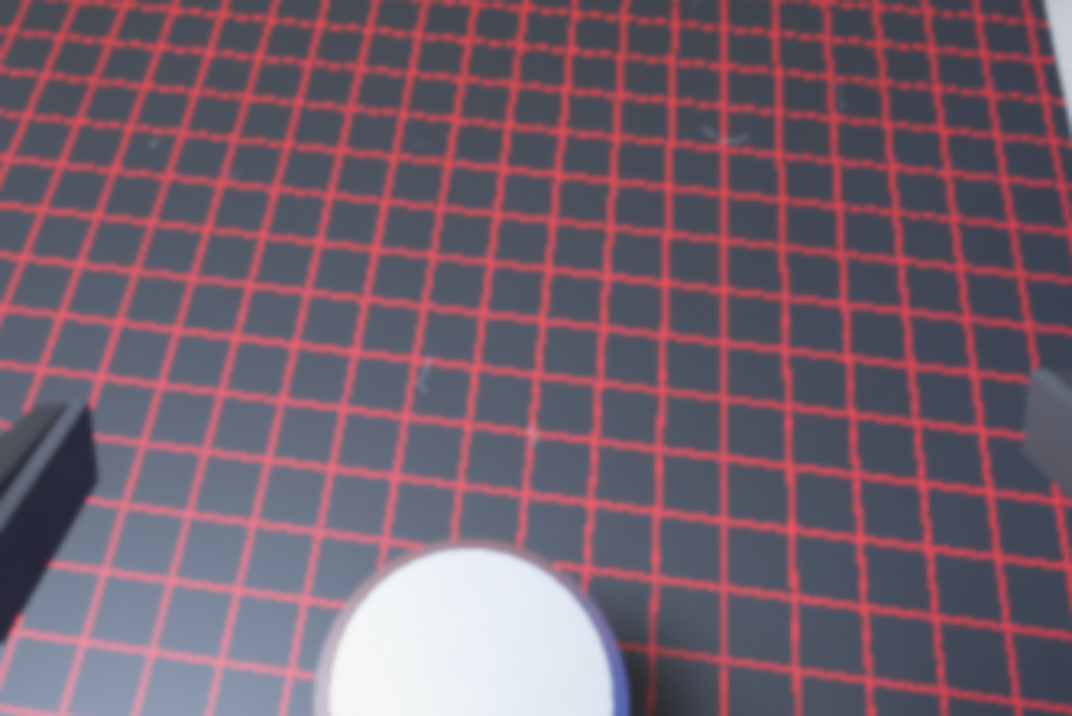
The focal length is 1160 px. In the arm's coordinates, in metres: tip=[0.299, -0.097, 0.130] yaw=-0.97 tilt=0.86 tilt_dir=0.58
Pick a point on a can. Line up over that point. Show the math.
Can: at (471, 685)
Where the gripper would land if lowered vertically: (502, 702)
Offset right in the image ≈ -0.006 m
Offset up in the image ≈ 0.003 m
Image right, in the arm's axes = (cos(yaw), sin(yaw)) = (cos(-0.97), sin(-0.97)) = (0.565, -0.825)
Image up, in the arm's axes = (-sin(yaw), cos(yaw)) = (0.825, 0.565)
Move = offset right * image right + offset up * image up = -0.006 * (0.565, -0.825) + 0.003 * (0.825, 0.565) = (-0.001, 0.007) m
Target = tip + move = (0.299, -0.097) + (-0.001, 0.007) = (0.298, -0.090) m
Distance to move = sqrt((-0.001)^2 + 0.007^2) = 0.007 m
Lined up already (within 0.02 m)? 0.007 < 0.02, so yes
